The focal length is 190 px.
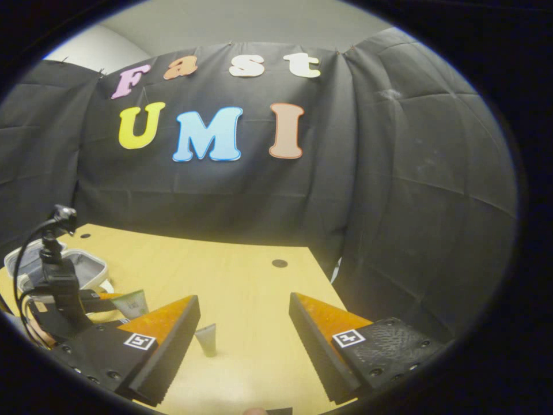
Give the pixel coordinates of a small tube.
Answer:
(207, 339)

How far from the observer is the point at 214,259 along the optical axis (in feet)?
1.845

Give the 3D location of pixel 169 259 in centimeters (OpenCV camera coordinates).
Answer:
(-33.6, 18.2, 51.1)

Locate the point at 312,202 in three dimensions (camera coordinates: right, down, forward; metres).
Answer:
(0.159, -0.030, 0.823)

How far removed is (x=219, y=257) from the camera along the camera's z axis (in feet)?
1.903

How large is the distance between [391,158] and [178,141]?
0.887m

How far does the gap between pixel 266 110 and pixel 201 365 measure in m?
0.950

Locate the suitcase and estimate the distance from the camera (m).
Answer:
[98,268], 0.306 m

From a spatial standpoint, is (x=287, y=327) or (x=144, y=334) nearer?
(x=144, y=334)

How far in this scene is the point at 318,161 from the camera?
793 mm

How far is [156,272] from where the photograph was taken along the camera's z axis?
0.426 meters

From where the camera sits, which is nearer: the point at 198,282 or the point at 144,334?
the point at 144,334

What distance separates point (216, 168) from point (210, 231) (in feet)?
1.034

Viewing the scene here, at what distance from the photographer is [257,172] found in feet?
2.552

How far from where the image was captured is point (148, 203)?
73.6 centimetres

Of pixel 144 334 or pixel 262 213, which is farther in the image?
pixel 262 213

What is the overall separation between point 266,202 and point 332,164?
1.130ft

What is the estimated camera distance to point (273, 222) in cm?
82.1

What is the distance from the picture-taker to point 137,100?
2.065ft

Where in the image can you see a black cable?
[15,276]
